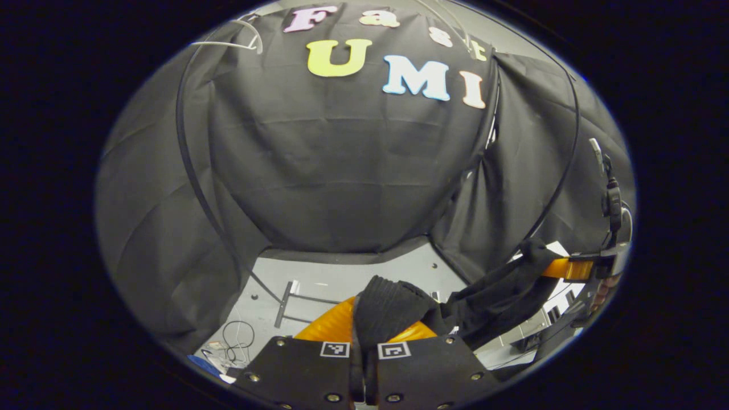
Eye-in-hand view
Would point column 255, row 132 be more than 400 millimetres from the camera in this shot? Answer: Yep.
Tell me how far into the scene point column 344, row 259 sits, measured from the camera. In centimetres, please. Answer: ~101.7 centimetres.
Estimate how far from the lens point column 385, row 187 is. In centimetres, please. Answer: ~92.9 centimetres.
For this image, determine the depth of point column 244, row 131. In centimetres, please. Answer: ~64.3 centimetres.
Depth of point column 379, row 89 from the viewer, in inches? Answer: ~27.2 inches.
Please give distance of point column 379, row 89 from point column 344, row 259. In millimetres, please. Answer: ~1048 millimetres.
